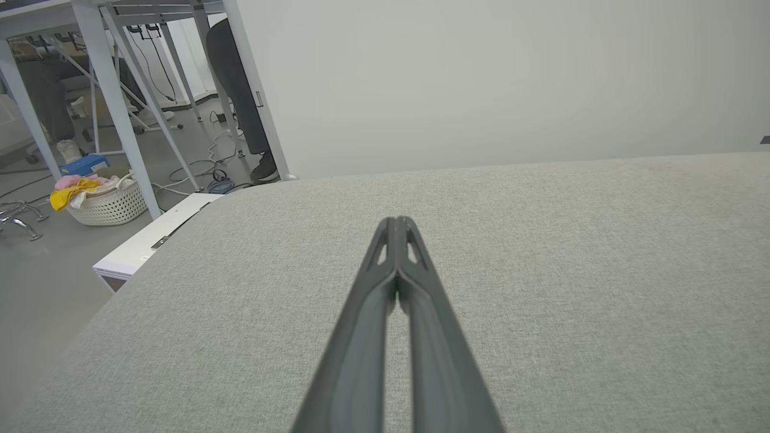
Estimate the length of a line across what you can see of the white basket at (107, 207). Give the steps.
Physical size ~ 12.7 cm
Edge pixels: (101, 195), (116, 224)
Size in the image = sqrt((116 - 101)**2 + (224 - 195)**2) = 33 px
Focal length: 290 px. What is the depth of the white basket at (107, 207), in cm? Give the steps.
Depth = focal length * physical size / size in the image = 290 * 12.7 / 33 = 111.6 cm
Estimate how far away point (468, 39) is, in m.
0.569
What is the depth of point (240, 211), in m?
0.431
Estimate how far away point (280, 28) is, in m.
0.582
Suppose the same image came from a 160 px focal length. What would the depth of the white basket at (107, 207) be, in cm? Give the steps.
Depth = focal length * physical size / size in the image = 160 * 12.7 / 33 = 61.6 cm
